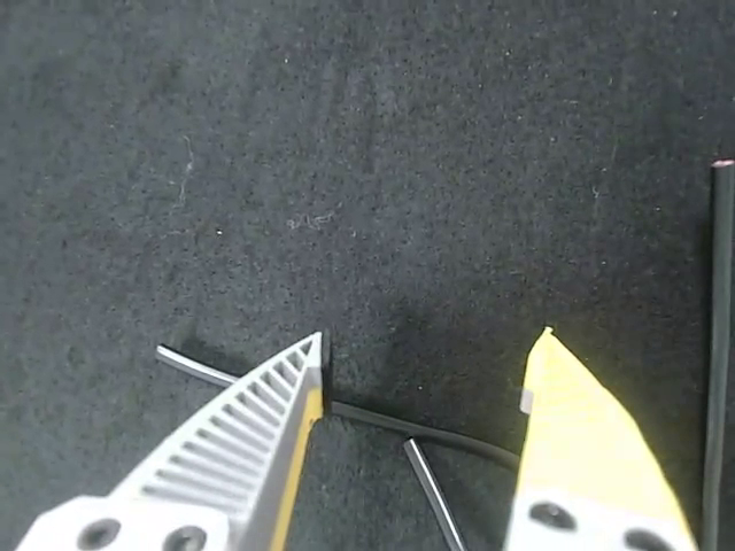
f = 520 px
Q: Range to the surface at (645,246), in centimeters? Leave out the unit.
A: 14.7
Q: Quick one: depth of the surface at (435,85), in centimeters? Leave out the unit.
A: 15.3
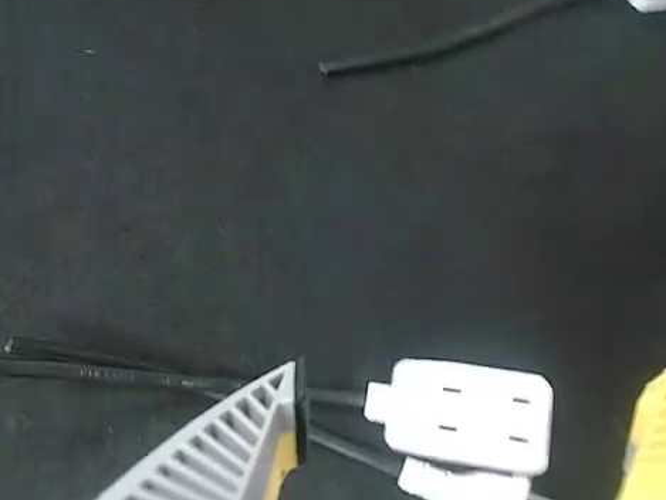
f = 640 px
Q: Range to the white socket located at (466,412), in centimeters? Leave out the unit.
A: 19.5
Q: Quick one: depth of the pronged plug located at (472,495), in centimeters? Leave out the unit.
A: 19.8
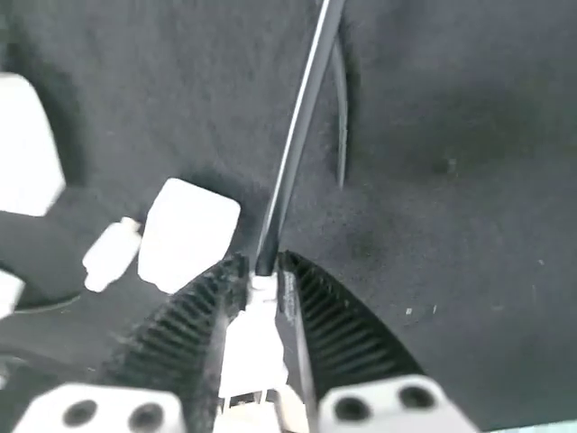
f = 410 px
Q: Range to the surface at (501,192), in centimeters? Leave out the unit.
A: 14.8
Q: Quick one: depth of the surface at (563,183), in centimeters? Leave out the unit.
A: 14.3
